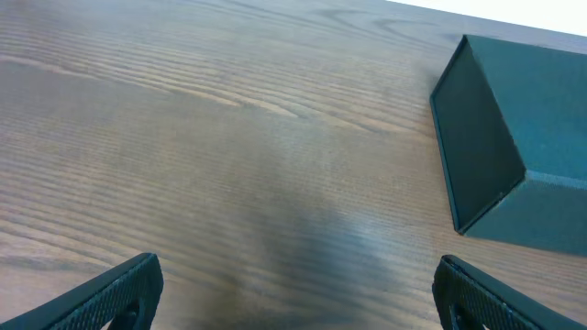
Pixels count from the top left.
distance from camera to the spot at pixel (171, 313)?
about 0.187 metres
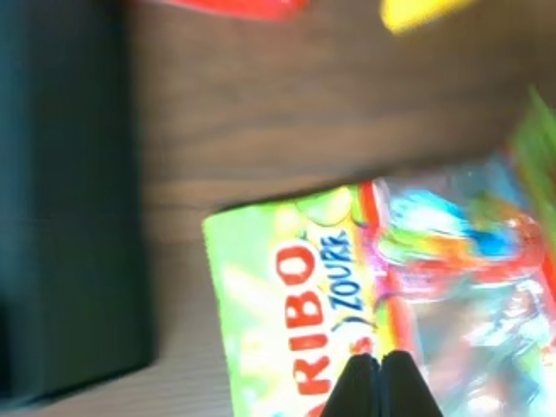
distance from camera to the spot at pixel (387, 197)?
about 0.239 metres
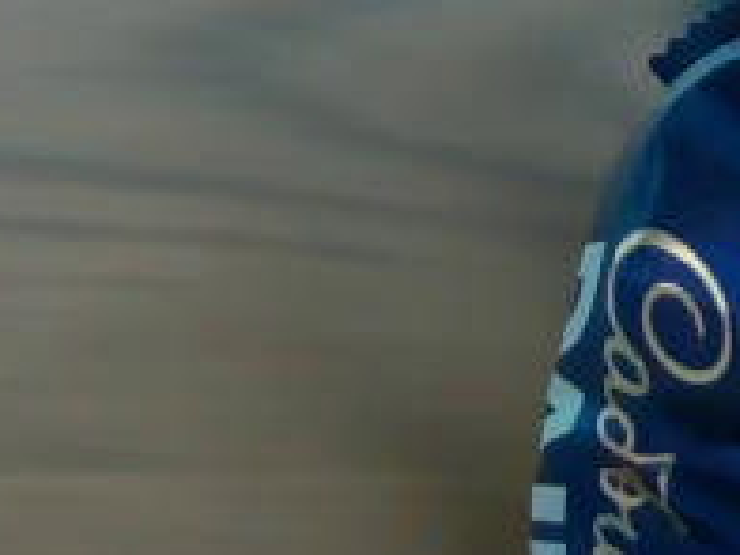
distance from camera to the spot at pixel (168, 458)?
about 0.271 metres
